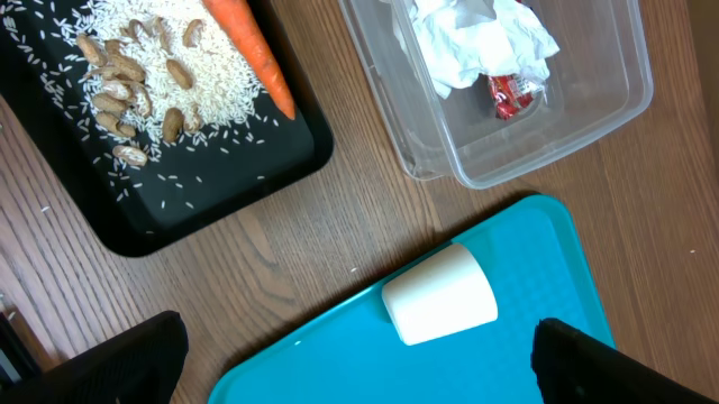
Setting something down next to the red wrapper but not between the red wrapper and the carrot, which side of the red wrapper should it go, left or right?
right
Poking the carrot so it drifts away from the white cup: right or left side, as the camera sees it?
right
